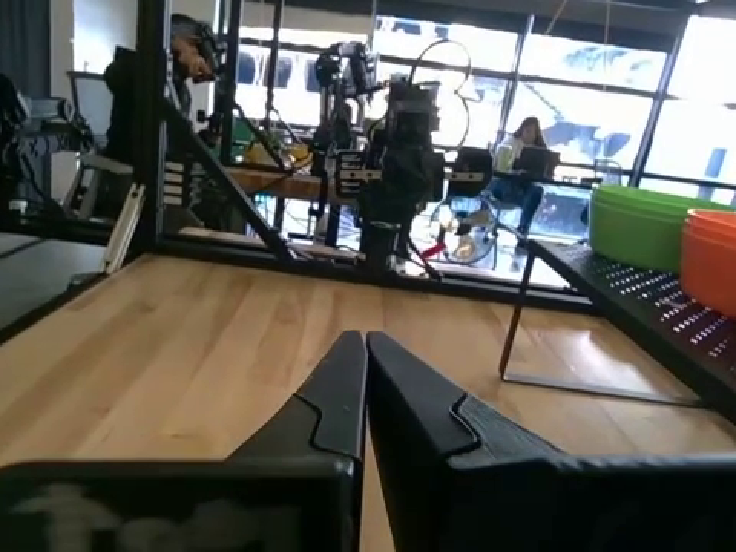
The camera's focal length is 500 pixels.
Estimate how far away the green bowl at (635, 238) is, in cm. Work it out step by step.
True span ≈ 4.5 cm
Opposite edges: (630, 264), (639, 212)
Apparent span = sqrt((639 - 630)^2 + (264 - 212)^2) = 53 px
Depth = focal length * true span / apparent span = 500 * 4.5 / 53 = 42.5 cm
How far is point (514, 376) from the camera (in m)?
0.542
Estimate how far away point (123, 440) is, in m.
0.363
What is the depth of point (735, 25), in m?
4.111
